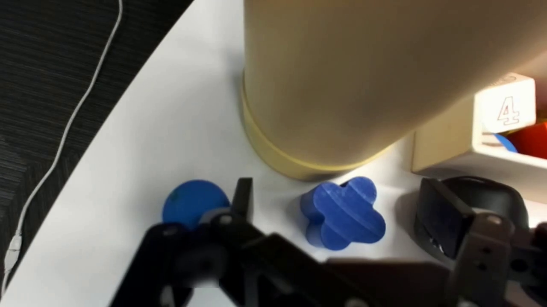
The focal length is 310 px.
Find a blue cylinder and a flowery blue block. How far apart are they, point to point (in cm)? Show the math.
Blue cylinder: at (192, 202), depth ≈ 13.5 cm
Flowery blue block: at (345, 215), depth ≈ 16.7 cm
Offset in the image plane ≈ 7.4 cm
Depth offset = 16.7 − 13.5 = 3.2 cm
Distance = √(offset in the image plane² + depth offset²) = √(7.4² + 3.2²) = 8.1 cm
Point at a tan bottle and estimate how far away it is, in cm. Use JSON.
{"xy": [342, 94], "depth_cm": 8.8}
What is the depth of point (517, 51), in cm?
6.3
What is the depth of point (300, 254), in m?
0.09
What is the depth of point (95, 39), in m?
1.00
